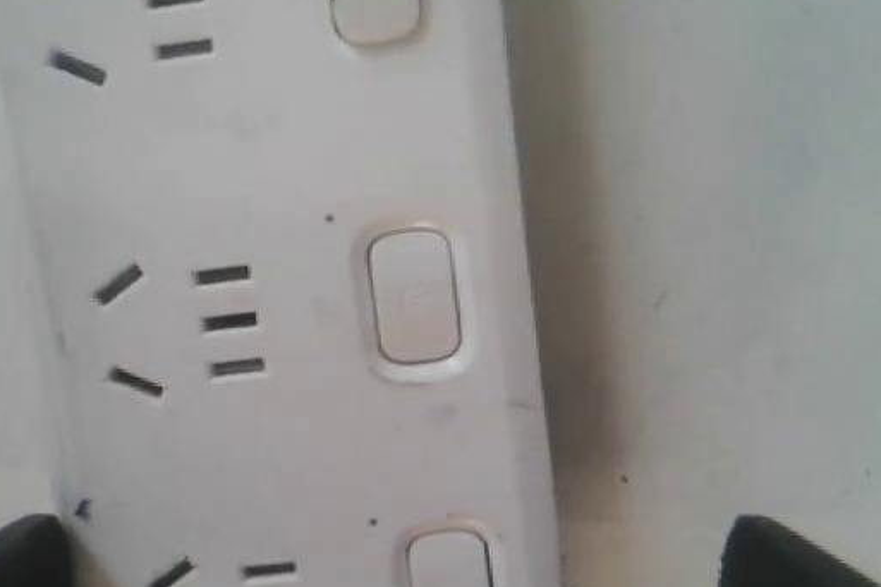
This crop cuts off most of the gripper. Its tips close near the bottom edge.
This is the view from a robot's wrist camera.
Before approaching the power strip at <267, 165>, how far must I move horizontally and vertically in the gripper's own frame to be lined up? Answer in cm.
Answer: 1.7 cm left, 5.7 cm up
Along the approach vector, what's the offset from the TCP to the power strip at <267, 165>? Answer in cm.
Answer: Approx. 0.6 cm
